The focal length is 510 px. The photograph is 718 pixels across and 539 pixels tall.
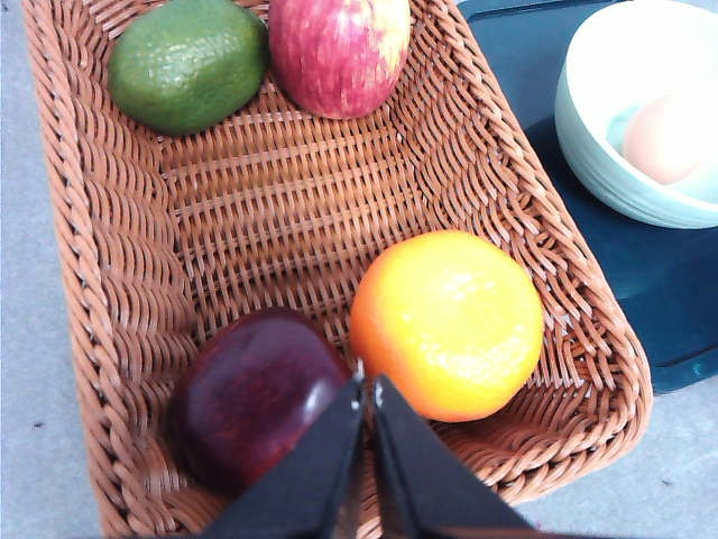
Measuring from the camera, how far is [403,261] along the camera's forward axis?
0.653ft

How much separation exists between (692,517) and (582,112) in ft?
0.65

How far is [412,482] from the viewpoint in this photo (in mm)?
80

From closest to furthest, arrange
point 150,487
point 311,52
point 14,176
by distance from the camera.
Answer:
point 150,487 → point 311,52 → point 14,176

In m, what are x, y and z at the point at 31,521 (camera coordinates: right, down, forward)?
(-0.137, 0.101, 0.203)

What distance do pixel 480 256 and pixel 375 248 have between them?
7.5cm

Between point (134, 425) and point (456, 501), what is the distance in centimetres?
13.1

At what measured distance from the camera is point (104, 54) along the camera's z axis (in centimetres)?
25.7

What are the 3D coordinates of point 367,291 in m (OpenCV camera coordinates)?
(-0.002, 0.009, 0.202)

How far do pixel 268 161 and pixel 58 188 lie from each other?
0.10m

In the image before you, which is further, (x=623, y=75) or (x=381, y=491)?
(x=623, y=75)

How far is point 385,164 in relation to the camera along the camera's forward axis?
0.921 ft

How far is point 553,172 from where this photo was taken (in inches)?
12.04

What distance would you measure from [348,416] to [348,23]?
0.615 ft

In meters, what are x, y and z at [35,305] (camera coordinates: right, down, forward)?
(-0.157, 0.017, 0.237)

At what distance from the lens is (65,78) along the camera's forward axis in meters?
0.21

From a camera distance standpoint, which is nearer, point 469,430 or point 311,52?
point 469,430

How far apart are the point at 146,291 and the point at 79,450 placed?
7.6 cm

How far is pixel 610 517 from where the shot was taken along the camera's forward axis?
0.767 feet

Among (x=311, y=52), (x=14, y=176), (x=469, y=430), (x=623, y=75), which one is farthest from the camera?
(x=623, y=75)

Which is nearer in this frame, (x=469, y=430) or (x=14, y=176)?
(x=469, y=430)

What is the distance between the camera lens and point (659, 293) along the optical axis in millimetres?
281

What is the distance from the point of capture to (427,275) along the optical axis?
0.19m
